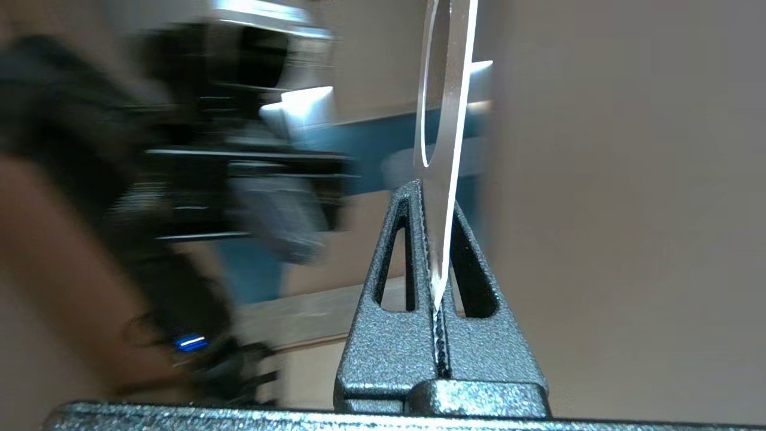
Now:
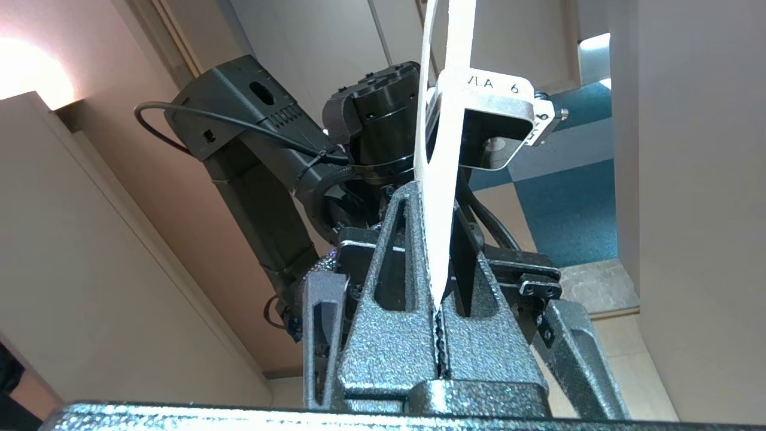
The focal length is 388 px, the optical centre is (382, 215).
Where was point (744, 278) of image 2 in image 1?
[580, 283]
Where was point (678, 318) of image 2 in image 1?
[531, 315]
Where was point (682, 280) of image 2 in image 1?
[535, 283]
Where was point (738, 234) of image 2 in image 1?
[578, 249]
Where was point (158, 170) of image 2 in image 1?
out of view
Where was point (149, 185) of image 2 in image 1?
out of view
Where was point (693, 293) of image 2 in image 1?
[543, 294]
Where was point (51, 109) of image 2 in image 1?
out of view
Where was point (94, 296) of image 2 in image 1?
out of view
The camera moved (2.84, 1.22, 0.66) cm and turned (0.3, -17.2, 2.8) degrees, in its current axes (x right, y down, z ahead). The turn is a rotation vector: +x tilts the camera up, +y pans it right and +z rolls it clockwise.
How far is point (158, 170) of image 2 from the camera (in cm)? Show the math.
In image 1: out of view, so can't triangulate
Depth by eye ≈ 97.6 cm
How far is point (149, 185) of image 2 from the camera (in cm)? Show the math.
In image 1: out of view, so can't triangulate
Depth by eye ≈ 100.3 cm
